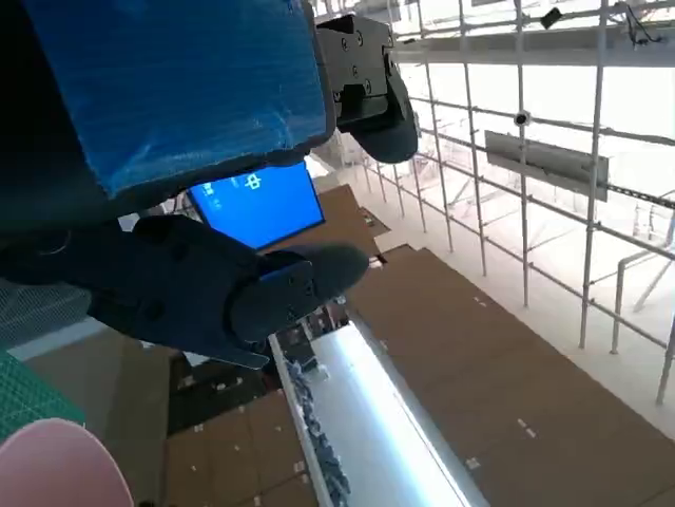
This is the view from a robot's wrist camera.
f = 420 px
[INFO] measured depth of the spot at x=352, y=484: 2.27 m
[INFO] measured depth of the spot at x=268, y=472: 2.14 m
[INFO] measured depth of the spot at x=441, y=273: 3.53 m
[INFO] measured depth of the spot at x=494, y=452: 2.09 m
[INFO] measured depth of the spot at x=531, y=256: 3.48 m
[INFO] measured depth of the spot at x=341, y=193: 4.23 m
